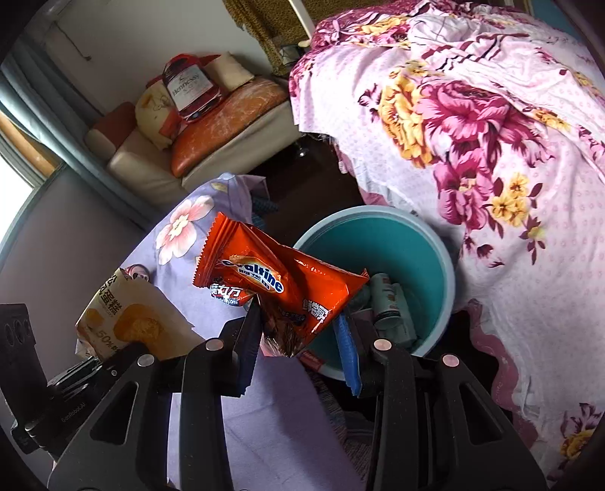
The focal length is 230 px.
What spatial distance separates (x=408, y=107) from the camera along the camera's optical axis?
0.770 ft

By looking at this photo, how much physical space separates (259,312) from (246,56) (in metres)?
1.707

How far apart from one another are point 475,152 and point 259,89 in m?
1.064

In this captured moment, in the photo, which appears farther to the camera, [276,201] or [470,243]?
[276,201]

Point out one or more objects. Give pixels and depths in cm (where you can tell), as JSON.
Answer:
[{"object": "pink floral bedcover", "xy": [491, 150]}, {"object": "red Ovaltine wrapper", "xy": [272, 286], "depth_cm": 11.0}]

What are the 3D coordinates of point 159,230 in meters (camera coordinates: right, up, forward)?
(-0.321, 0.030, 0.466)

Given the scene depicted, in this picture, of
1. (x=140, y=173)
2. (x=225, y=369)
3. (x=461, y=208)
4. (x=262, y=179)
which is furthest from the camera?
(x=140, y=173)

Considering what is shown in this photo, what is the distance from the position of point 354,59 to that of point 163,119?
115.5cm

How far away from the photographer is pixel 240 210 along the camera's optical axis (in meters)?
0.434

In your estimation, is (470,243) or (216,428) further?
(470,243)

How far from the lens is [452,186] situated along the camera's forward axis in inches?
8.74

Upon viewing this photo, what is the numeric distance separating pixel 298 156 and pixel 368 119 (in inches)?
37.94

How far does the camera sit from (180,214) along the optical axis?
44.8 cm

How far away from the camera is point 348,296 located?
101 millimetres

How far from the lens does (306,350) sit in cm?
27.0

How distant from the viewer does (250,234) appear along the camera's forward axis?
0.338 ft

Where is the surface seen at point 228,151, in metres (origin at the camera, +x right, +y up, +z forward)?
(-0.315, 0.418, 0.959)

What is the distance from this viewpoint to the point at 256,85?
98.7 cm
